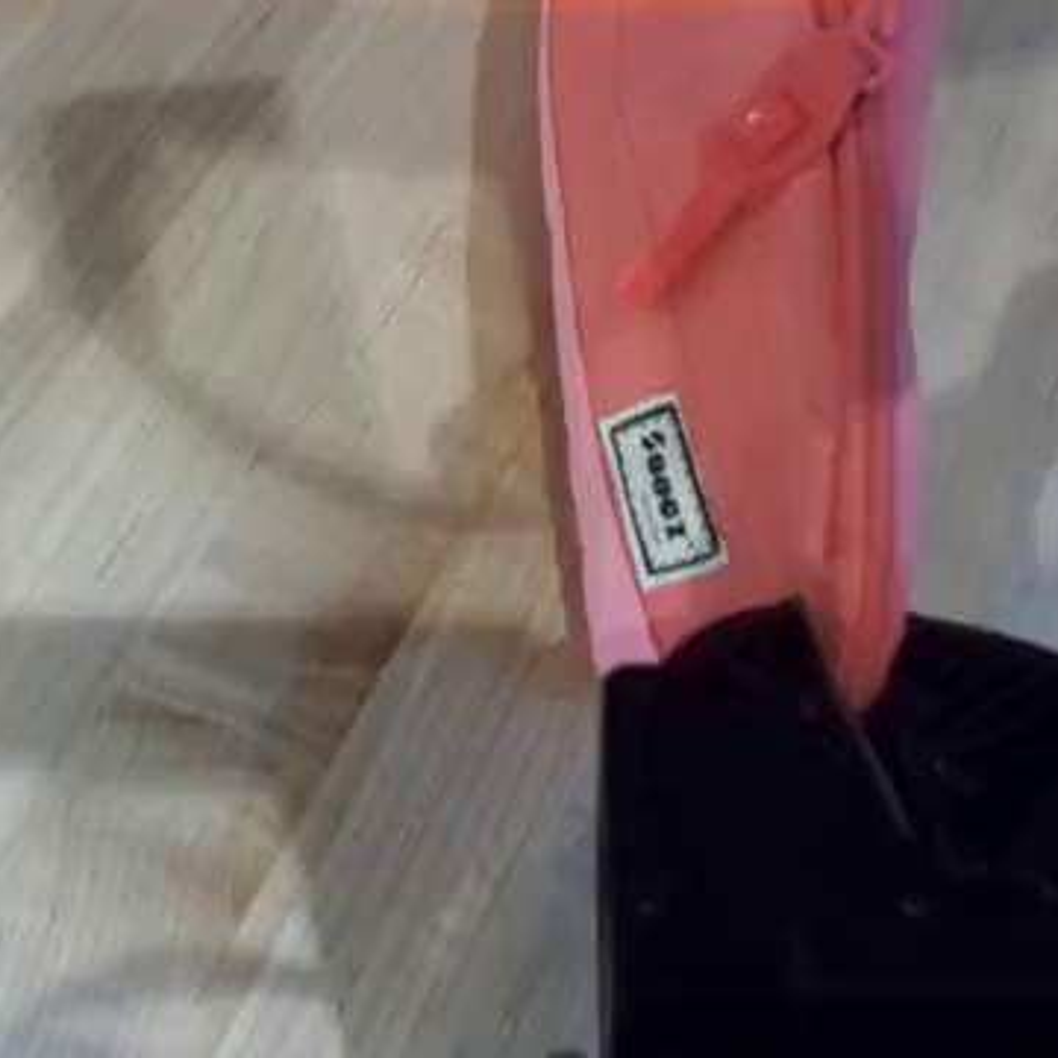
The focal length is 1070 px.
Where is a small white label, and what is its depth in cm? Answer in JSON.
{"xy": [677, 545], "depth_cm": 20.9}
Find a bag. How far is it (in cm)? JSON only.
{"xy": [736, 113], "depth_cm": 19.2}
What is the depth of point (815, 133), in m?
0.196
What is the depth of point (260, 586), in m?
0.231
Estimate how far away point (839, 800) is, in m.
0.137
